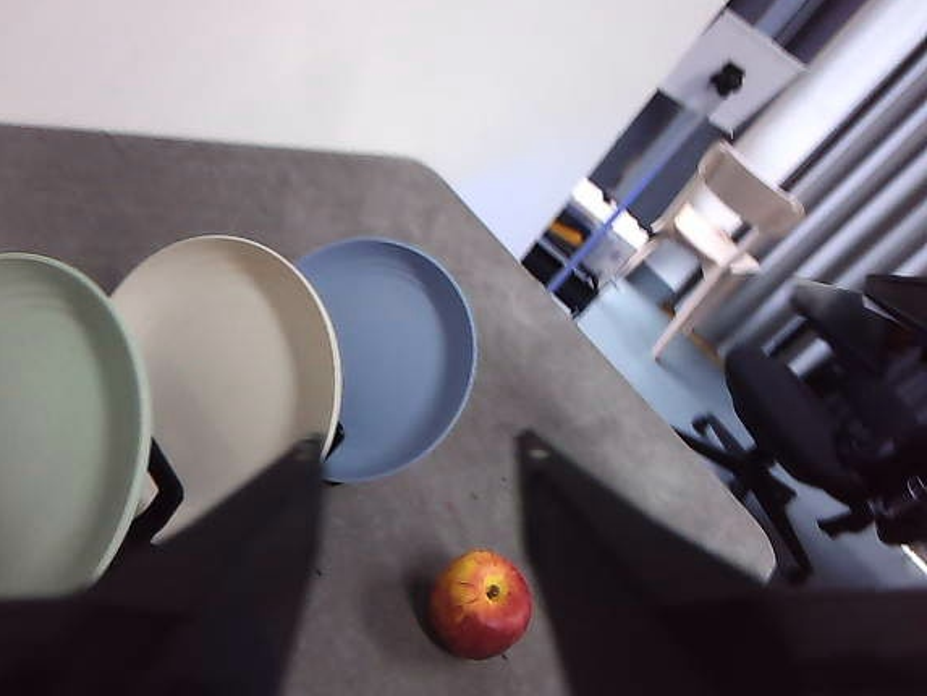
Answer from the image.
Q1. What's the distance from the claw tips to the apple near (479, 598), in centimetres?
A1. 42.8

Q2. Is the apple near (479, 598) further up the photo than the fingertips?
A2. no

